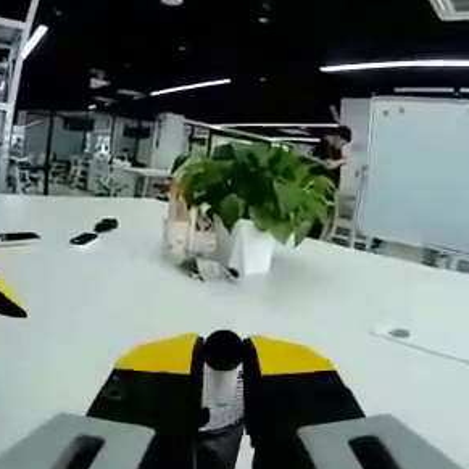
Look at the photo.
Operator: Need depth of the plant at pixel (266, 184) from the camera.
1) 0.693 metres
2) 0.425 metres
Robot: 1)
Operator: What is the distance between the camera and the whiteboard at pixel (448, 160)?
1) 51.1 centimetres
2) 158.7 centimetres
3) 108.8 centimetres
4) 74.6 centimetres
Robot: 3)
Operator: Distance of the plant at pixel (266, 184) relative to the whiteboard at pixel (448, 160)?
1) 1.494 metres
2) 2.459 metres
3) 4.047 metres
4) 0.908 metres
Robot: 4)
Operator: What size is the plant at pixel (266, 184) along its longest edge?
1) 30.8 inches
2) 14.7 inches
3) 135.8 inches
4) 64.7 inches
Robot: 2)
